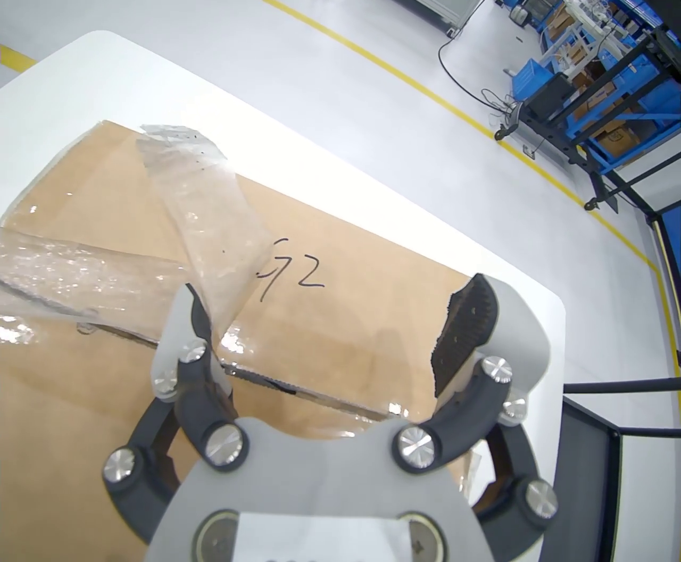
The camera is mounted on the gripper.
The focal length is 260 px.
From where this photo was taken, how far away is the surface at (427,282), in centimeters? Around 19.3 centimeters
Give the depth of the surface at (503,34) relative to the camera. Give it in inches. Around 117.2 inches
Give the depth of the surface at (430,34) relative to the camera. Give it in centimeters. Around 226.4 centimeters
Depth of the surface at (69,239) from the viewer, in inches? Around 5.1 inches
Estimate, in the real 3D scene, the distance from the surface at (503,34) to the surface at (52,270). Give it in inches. Around 188.1 inches
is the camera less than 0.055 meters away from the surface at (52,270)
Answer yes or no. No
